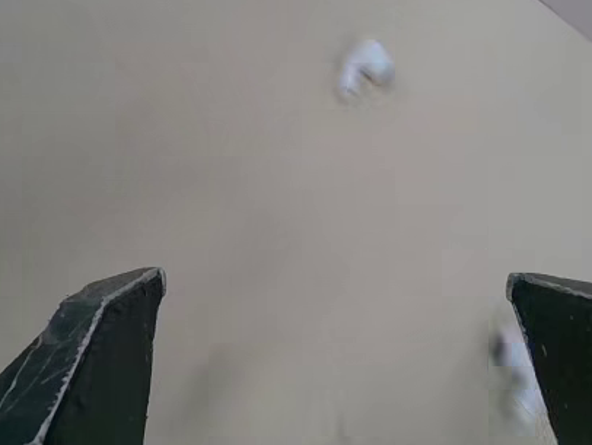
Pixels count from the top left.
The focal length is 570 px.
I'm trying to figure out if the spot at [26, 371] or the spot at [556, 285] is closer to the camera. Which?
spot at [26, 371]
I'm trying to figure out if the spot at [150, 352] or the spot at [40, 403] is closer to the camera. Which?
spot at [40, 403]
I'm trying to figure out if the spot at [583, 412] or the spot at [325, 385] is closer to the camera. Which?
spot at [583, 412]
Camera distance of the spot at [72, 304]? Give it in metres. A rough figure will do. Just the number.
0.08
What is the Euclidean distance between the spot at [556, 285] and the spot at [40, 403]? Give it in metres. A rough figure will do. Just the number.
0.07
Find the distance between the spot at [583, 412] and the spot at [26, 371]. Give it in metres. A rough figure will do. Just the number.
0.07
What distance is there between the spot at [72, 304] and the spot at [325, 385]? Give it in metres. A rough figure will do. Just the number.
0.08
